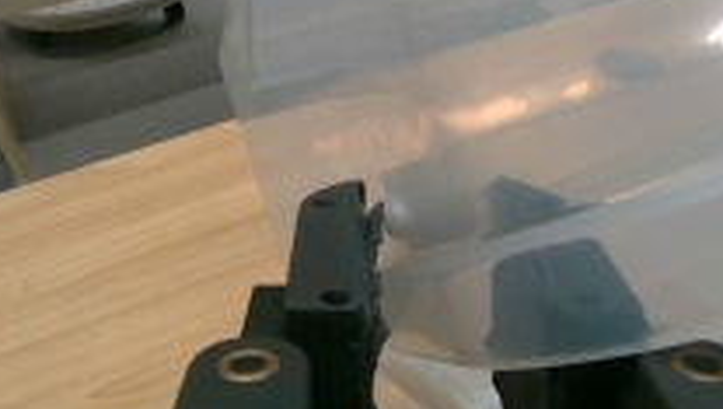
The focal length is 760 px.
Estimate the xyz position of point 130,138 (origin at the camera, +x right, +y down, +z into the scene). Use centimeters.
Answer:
(-47.7, -13.8, 155.9)

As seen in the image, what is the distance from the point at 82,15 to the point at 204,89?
40.3 centimetres

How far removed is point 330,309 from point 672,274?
3.5cm

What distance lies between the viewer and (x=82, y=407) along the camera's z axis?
1.111 feet

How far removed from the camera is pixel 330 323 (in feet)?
0.260

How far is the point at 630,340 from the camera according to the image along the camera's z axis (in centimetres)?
7.7

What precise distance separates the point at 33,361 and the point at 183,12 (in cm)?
172.8

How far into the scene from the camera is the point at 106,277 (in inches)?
15.77

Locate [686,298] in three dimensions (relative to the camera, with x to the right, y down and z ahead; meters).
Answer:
(0.032, 0.009, 0.076)

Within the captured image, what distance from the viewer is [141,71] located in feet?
5.787

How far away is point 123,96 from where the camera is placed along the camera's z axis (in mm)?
1688

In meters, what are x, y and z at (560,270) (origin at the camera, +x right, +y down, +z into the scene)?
(0.021, 0.007, 0.080)

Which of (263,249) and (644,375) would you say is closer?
(644,375)

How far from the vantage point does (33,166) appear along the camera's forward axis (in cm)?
151.1

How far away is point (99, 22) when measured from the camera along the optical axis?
184.5 centimetres

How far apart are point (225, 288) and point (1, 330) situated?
4.44 inches

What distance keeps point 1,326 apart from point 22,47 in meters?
1.738

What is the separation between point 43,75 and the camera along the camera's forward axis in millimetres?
1788
